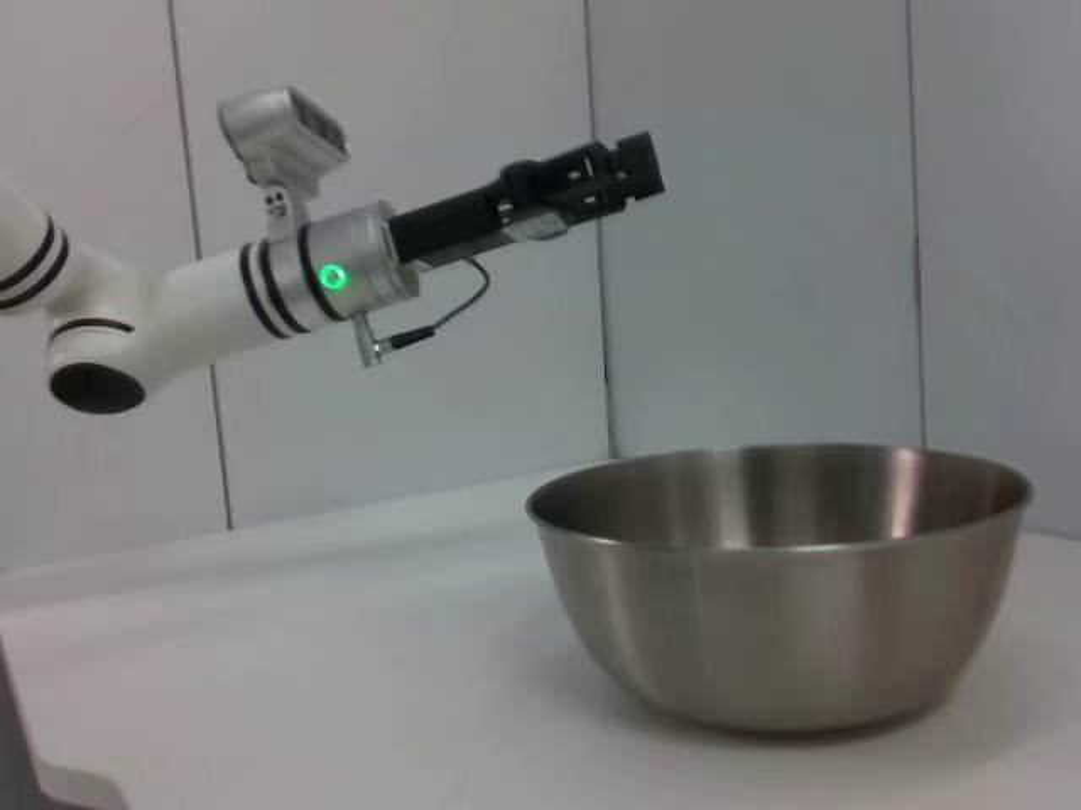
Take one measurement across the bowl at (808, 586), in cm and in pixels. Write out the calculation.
True span ~ 17.8 cm
Edge pixels: (556, 588), (1004, 588)
Span in the image = 1004 - 556 = 448 px
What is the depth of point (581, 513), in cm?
51.8
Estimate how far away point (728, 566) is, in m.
0.37
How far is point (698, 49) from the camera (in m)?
0.88
